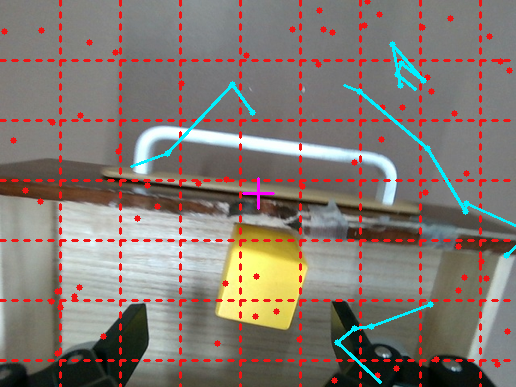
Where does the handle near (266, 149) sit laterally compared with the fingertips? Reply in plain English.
To line the gripper up with the handle near (266, 149), it needs to move 15 mm right.
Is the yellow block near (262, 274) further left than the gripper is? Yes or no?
No
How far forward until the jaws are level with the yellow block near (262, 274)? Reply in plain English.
To be level with the yellow block near (262, 274), the gripper must still advance 19 mm.
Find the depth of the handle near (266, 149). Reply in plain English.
In camera coordinates, the handle near (266, 149) has a depth of 189 mm.
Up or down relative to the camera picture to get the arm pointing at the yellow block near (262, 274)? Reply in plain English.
Pointing the TCP at the yellow block near (262, 274) means moving it in the image up.
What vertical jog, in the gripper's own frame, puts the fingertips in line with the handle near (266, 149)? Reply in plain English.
In the eye-in-hand camera, the up/down gap between the gripper's aim and the handle near (266, 149) is 84 mm up.
